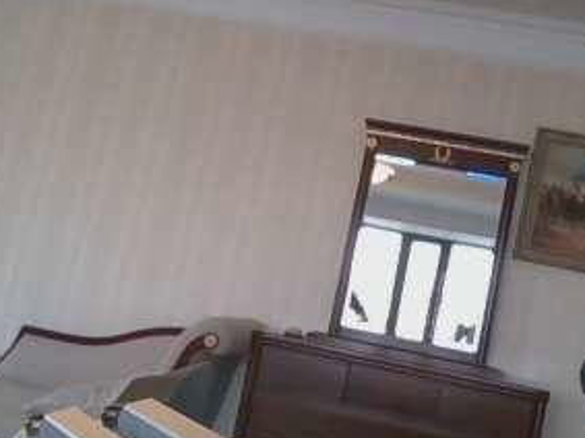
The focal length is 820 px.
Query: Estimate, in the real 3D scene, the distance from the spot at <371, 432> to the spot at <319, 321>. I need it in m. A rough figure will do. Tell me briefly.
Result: roughly 0.7 meters
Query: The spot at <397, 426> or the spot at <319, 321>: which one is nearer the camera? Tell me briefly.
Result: Should be the spot at <397, 426>.
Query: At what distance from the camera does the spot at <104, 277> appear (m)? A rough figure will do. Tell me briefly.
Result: About 3.8 meters from the camera.
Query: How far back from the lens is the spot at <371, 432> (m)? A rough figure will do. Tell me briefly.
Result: 3.1 meters, roughly.
